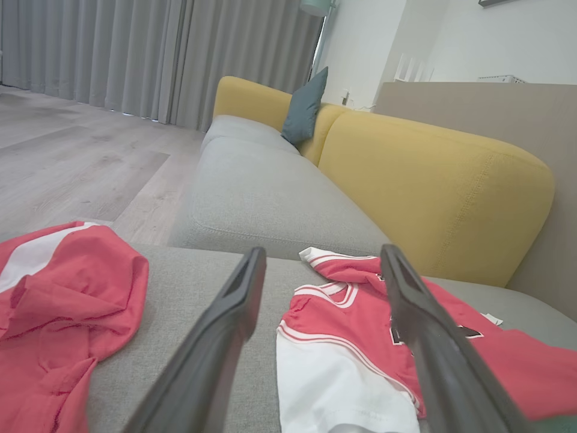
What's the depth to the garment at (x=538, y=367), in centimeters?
Roughly 27.8 cm
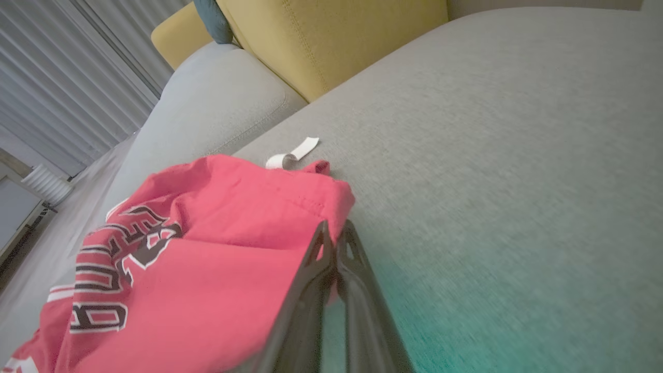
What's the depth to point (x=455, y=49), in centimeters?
Roughly 28.2 cm
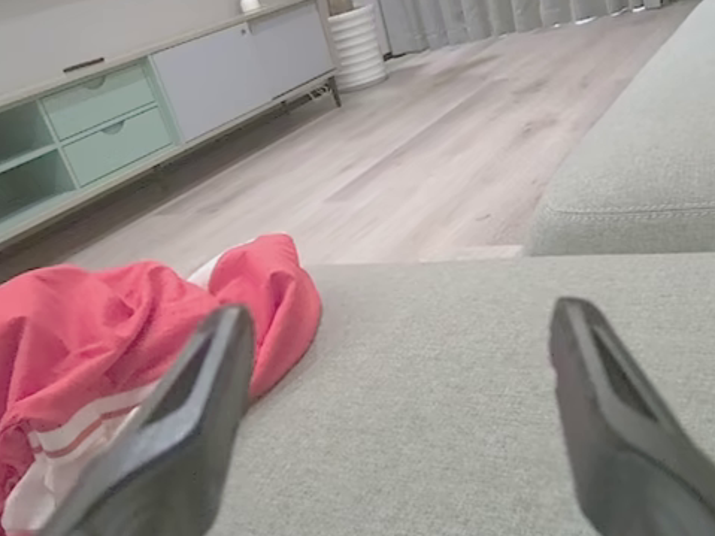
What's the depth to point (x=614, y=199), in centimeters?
Roughly 62.2 cm
